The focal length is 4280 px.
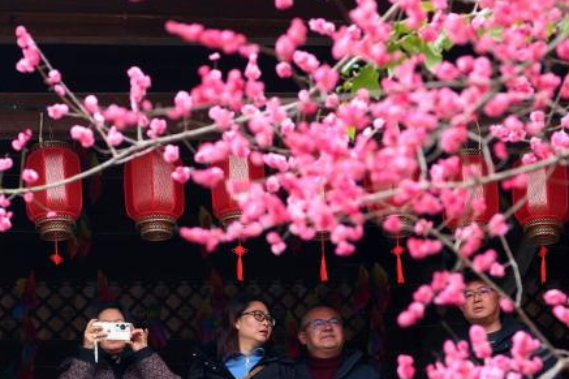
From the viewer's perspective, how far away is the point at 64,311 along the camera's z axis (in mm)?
19606

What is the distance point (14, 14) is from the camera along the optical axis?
627 inches

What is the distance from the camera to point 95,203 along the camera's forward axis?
19076mm

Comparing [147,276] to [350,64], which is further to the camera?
[147,276]

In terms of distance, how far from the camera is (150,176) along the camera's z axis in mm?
15889

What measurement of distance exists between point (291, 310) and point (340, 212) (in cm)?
934

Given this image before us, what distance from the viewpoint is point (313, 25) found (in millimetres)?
13020

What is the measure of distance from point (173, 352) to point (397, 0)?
9075 millimetres

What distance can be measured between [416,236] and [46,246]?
2547 mm

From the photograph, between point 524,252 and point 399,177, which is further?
point 524,252

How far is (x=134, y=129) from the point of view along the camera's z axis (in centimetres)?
1634

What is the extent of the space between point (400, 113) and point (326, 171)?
623mm

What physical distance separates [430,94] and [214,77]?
45.4 inches

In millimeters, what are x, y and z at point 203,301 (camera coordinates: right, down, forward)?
(-371, 515, 19682)

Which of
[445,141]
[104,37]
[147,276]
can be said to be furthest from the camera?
[147,276]

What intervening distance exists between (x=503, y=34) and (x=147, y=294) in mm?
8560

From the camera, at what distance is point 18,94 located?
15.9 meters

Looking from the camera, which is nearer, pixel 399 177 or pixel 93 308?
pixel 399 177

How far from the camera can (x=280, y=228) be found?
18.6 metres

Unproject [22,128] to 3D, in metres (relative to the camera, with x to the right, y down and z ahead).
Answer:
(-0.98, -0.23, 16.00)

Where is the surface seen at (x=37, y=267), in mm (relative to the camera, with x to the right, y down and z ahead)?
(-1123, 355, 19434)

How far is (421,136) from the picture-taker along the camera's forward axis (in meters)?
9.80

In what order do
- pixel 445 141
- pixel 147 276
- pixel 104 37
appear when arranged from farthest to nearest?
pixel 147 276 → pixel 104 37 → pixel 445 141
